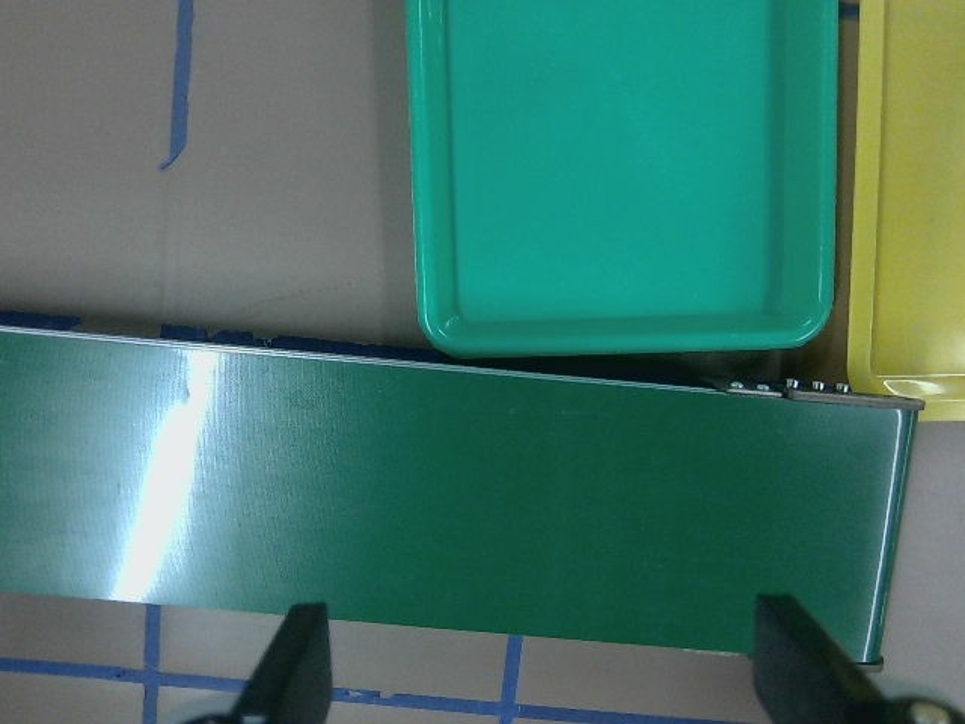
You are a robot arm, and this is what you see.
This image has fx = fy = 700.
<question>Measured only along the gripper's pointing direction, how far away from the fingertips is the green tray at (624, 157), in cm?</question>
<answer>29.5 cm</answer>
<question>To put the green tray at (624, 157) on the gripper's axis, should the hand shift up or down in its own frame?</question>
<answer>up</answer>
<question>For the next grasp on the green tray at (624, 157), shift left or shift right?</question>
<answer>right</answer>
